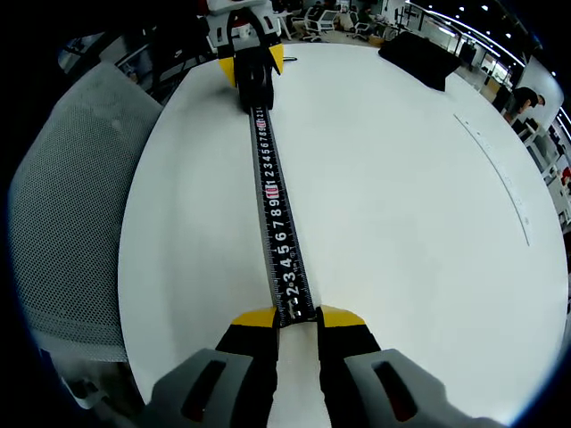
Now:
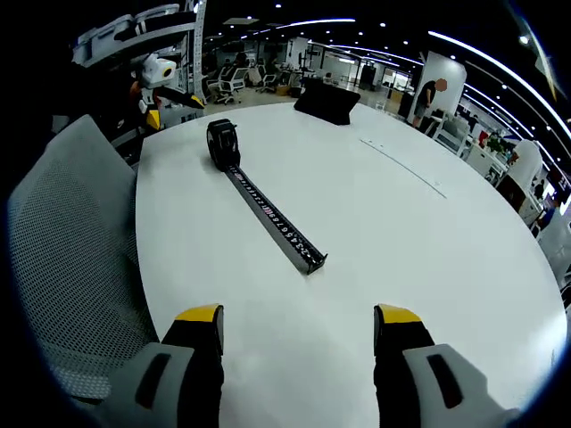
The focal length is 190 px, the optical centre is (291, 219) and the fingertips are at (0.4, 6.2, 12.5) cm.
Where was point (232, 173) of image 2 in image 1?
[255, 118]
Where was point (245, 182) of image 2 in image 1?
[266, 134]
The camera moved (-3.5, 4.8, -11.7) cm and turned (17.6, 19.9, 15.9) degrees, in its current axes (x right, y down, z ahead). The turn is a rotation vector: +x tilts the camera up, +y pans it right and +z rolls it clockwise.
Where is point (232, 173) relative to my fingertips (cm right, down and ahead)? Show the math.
In image 1: (255, 118)
Lens distortion: significant, but it mostly cancels in the depth
With the camera's turn undone = (255, 118) rotated by (-17.6, -19.9, -15.9) degrees = (166, 198)
Disparity in x = 166 - 232 = -66 px
Pixels from centre = 166 - 291 = -125 px
Depth = (focal length × move right - pixels from centre × move ahead) / disparity = (190 × (-3.5) - (-125) × (-11.7)) / (-66) = (-665 - 1462.5) / (-66) = -2127.5 / (-66) = 32.2 cm
Right of the camera ≈ -10.7 cm
Down from the camera ≈ -8.2 cm
Offset = (right, down, depth) - fingertips = (-10.7, -8.2, 32.2) - (0.4, 6.2, 12.5) = (-11.1, -14.4, 19.7) cm
Is that point where the fingertips would close? no
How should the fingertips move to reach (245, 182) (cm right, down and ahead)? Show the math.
In image 1: (266, 134)
Lens distortion: small
With the camera's turn undone = (266, 134) rotated by (-17.6, -19.9, -15.9) degrees = (182, 211)
Disparity in x = 182 - 245 = -63 px
Pixels from centre = 182 - 291 = -109 px
Depth = (focal length × move right - pixels from centre × move ahead) / disparity = (190 × (-3.5) - (-109) × (-11.7)) / (-63) = (-665 - 1275.3) / (-63) = -1940.3 / (-63) = 30.8 cm
Right of the camera ≈ -7.8 cm
Down from the camera ≈ -6.2 cm
Offset = (right, down, depth) - fingertips = (-7.8, -6.2, 30.8) - (0.4, 6.2, 12.5) = (-8.2, -12.4, 18.3) cm
Is that point where the fingertips would close? no
